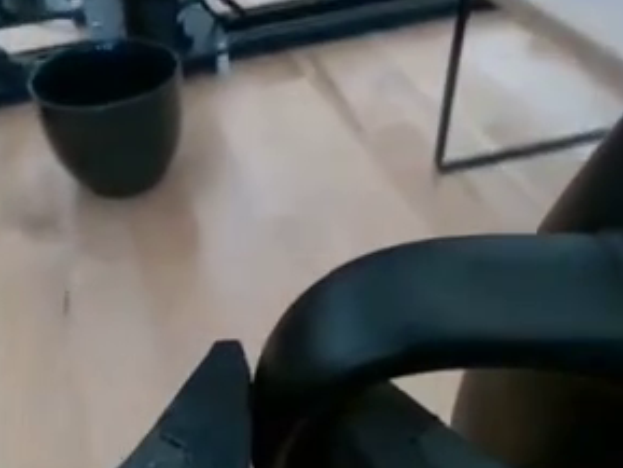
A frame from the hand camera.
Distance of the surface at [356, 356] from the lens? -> 84 millimeters
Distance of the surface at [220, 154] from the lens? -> 555 millimeters
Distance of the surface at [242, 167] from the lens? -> 541 millimeters
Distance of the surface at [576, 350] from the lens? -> 85 millimeters
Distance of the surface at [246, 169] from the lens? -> 539 millimeters
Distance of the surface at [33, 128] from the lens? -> 589 millimeters
